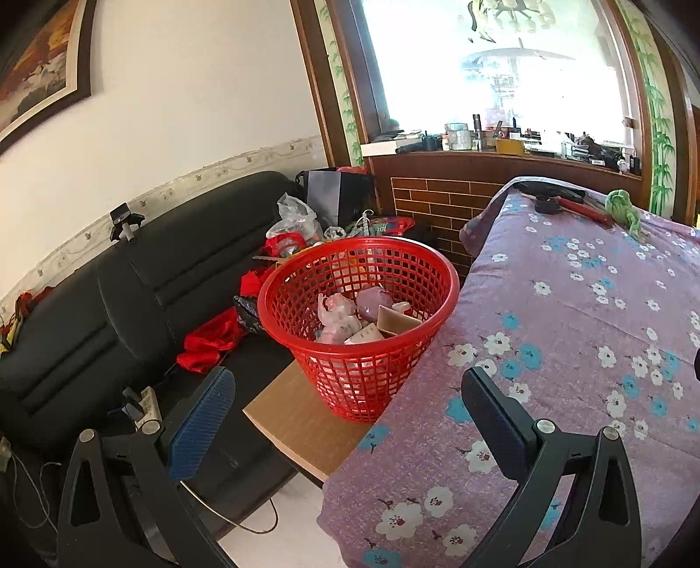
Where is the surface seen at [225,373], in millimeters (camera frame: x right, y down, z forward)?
(-50, 34, 97)

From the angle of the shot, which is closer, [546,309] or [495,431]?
[495,431]

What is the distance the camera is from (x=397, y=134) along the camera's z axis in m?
1.075

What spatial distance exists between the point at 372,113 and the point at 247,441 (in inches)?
56.10

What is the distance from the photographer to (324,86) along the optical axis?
113.2cm

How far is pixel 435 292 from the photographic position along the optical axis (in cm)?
29.1

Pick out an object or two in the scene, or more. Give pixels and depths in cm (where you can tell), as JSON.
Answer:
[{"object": "red mesh basket", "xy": [306, 280]}, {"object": "black sofa", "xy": [88, 284]}, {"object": "brown board", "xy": [302, 424], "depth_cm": 33.5}]

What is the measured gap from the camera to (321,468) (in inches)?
10.91

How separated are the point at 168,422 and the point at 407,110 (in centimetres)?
141.9

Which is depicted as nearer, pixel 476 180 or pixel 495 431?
pixel 495 431

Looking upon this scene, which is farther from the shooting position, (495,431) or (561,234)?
(561,234)

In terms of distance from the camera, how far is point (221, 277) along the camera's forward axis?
0.956 m

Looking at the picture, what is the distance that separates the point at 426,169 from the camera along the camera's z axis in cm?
98.9

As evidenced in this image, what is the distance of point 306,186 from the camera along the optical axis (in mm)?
1126

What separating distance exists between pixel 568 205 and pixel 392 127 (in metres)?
1.020

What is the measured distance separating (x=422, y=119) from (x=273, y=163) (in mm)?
824

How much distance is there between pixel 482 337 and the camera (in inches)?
8.40

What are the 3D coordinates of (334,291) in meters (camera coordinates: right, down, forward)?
(-0.020, 0.001, 0.377)
